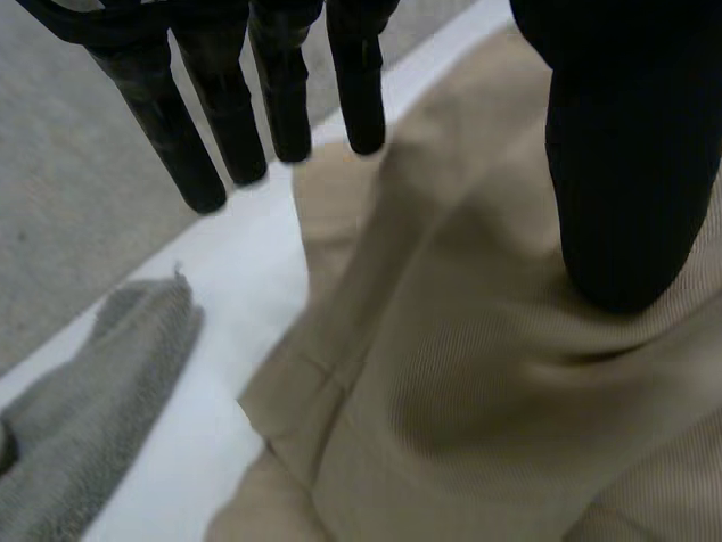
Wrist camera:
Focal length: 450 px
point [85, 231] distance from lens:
496 millimeters
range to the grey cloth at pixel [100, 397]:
237 millimeters
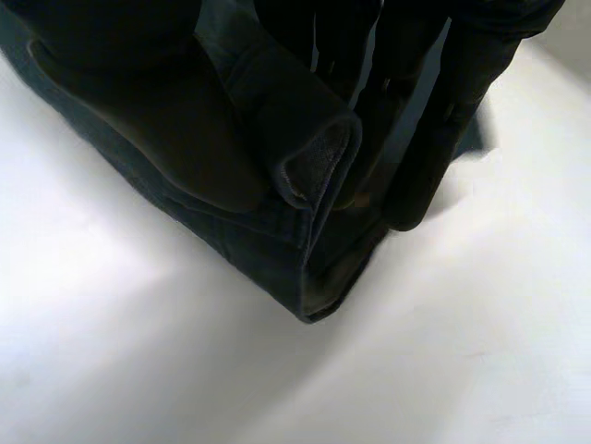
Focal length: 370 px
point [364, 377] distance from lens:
187 millimeters
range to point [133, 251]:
186 millimeters
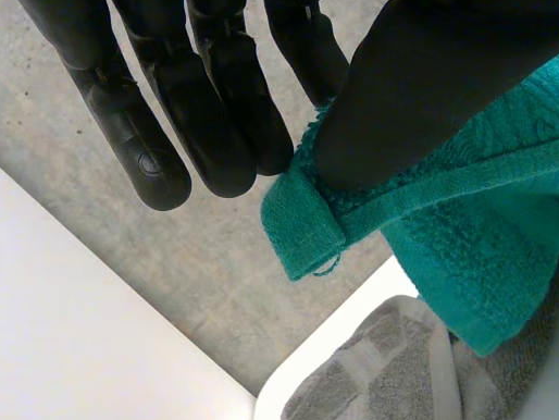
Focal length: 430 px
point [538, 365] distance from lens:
279 millimeters
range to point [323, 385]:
400 millimeters
